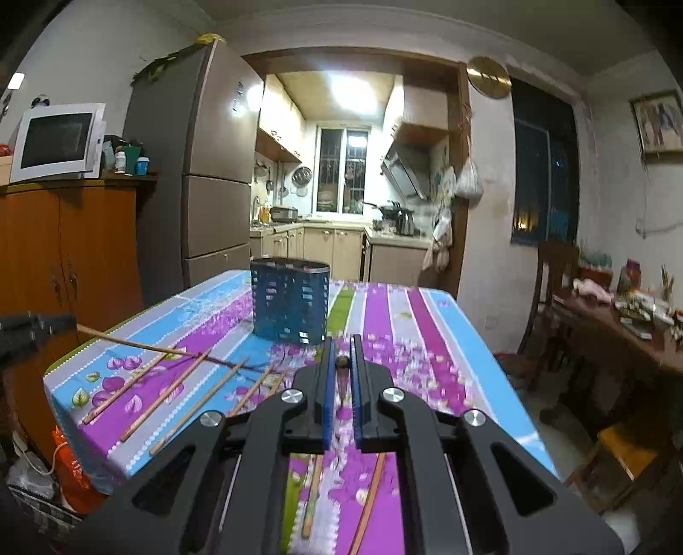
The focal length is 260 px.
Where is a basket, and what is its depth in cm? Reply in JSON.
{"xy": [290, 290], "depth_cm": 42.3}
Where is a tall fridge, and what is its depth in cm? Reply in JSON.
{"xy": [193, 114], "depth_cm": 80.0}
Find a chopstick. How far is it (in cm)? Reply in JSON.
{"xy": [143, 417], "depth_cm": 22.1}
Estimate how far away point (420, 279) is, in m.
1.89
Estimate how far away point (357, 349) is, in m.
0.11
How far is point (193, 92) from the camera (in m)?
0.77
